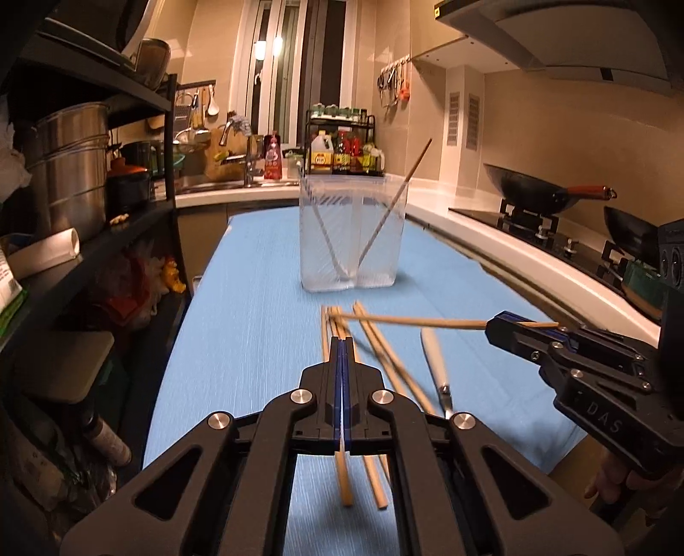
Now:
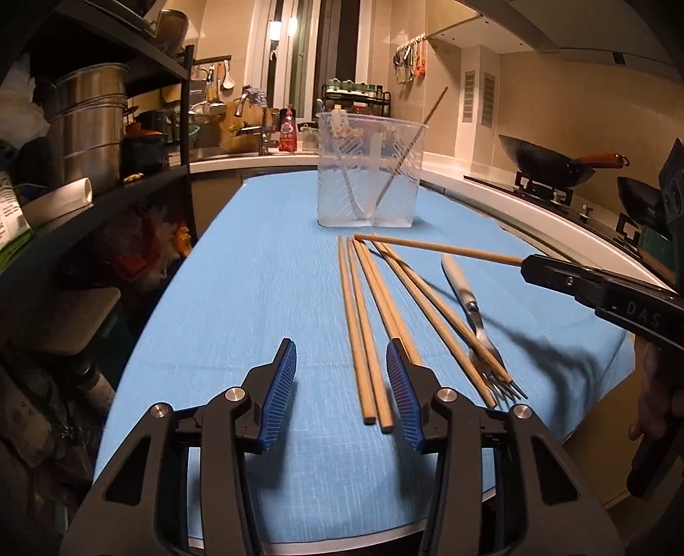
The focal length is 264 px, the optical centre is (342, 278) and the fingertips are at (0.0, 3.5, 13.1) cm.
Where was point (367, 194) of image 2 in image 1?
[350, 253]
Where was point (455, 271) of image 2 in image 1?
[434, 349]
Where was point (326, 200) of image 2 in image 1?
[309, 258]
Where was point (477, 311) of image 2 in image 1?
[448, 394]
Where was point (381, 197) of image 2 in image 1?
[363, 256]
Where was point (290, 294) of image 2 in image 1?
[277, 385]
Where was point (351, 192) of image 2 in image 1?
[333, 252]
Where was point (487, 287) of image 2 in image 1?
[463, 360]
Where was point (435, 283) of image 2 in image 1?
[414, 367]
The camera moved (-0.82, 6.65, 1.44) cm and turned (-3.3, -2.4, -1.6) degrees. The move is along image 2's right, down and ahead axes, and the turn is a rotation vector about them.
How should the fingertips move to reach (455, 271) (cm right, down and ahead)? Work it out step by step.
Same point in image 1: (434, 349)
Lens distortion: too large to triangulate
Estimated depth ≈ 23.5 cm
Right of the camera ≈ 10.8 cm
Down from the camera ≈ -0.6 cm
Offset = (right, down, depth) - fingertips = (10.8, -0.6, 23.5) - (0.0, 3.5, 13.1) = (10.8, -4.1, 10.4) cm
Between the fingers? no
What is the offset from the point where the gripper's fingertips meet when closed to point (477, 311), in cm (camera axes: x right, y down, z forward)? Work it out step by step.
Same point in image 1: (448, 394)
Lens distortion: too large to triangulate
Estimated depth ≈ 18.5 cm
Right of the camera ≈ 10.5 cm
Down from the camera ≈ 2.6 cm
Offset = (right, down, depth) - fingertips = (10.5, 2.6, 18.5) - (0.0, 3.5, 13.1) = (10.5, -0.9, 5.4) cm
Between the fingers? no
